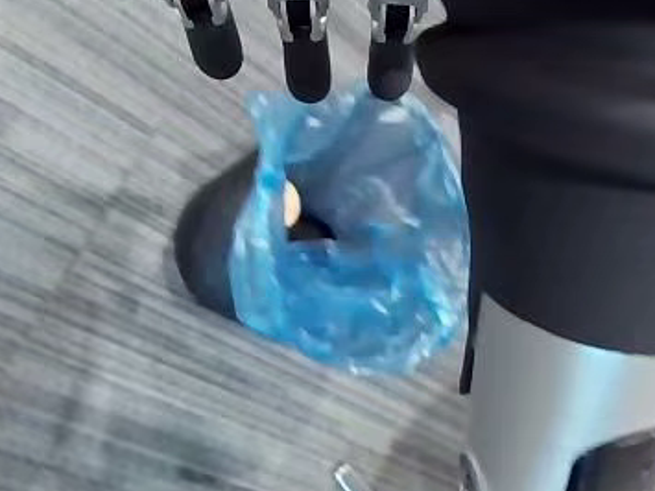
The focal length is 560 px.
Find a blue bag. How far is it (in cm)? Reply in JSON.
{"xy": [364, 187], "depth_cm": 60.9}
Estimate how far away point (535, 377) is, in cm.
7.5
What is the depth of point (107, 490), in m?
0.543
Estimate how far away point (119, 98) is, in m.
0.590
